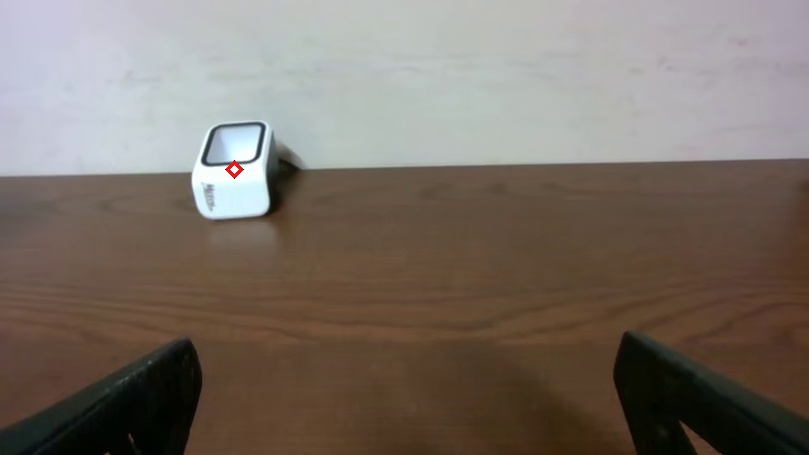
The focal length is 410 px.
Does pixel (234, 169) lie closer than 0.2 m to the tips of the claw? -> nope
